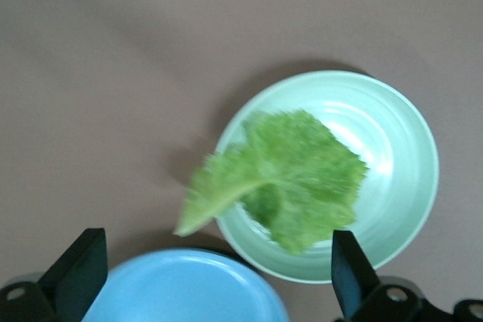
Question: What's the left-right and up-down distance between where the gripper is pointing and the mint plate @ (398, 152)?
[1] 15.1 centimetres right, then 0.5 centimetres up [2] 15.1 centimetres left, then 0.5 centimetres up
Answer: [1] 15.1 centimetres right, then 0.5 centimetres up

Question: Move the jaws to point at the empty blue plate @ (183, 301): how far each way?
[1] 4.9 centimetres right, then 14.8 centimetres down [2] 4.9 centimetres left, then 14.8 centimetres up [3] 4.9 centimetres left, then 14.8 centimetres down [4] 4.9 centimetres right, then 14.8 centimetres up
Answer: [3] 4.9 centimetres left, then 14.8 centimetres down

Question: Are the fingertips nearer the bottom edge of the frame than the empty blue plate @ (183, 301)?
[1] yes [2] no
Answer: [2] no

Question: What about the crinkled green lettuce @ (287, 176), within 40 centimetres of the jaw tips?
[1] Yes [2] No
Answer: [1] Yes

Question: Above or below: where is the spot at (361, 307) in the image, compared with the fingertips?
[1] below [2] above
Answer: [1] below

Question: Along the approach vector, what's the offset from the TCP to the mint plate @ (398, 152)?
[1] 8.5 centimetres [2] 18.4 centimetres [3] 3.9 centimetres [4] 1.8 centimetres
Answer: [2] 18.4 centimetres

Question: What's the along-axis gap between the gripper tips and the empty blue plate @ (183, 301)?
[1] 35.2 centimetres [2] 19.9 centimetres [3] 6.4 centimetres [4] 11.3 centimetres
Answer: [2] 19.9 centimetres

